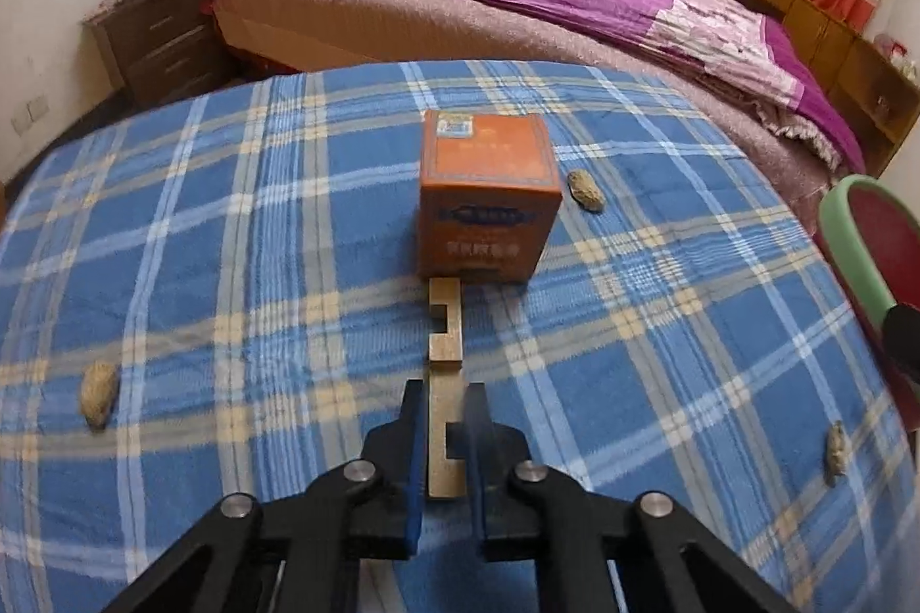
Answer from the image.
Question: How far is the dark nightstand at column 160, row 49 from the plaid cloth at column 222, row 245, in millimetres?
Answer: It's about 1448 millimetres.

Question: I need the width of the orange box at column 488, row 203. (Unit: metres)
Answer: Around 0.043 metres, I'd say.

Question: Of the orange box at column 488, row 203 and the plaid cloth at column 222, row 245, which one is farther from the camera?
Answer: It would be the plaid cloth.

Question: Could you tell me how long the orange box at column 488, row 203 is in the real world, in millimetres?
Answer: 60 millimetres or so.

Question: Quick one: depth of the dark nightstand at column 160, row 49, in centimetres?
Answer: It's about 94.1 centimetres away.

